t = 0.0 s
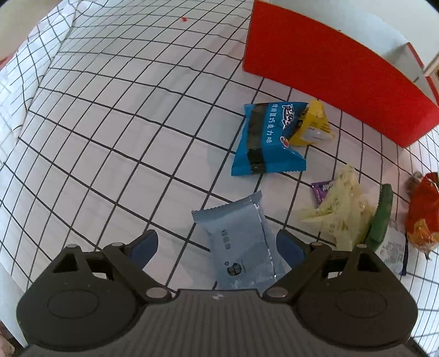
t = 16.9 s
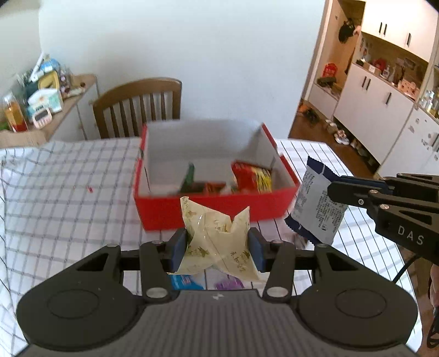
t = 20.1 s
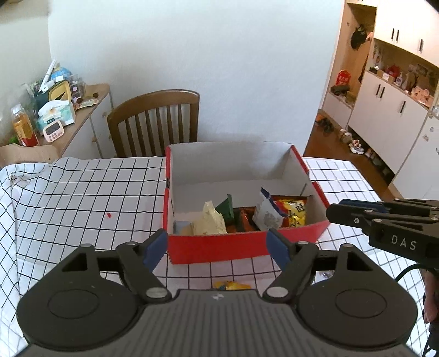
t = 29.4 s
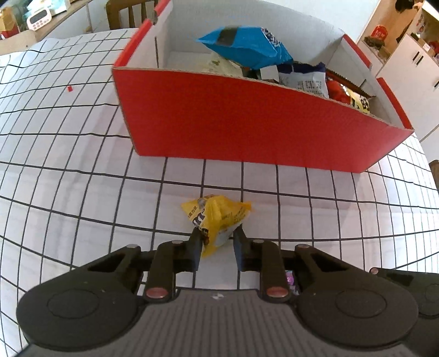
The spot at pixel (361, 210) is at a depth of 20.9 cm.
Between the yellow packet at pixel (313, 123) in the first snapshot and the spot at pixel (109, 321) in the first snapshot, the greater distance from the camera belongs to the yellow packet at pixel (313, 123) in the first snapshot.
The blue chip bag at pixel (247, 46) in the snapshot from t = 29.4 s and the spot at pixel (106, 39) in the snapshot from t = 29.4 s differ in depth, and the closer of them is the blue chip bag at pixel (247, 46) in the snapshot from t = 29.4 s.
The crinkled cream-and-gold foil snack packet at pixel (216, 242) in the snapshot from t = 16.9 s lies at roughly 13.9 cm from the camera.
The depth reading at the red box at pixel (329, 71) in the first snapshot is 18.1 cm.
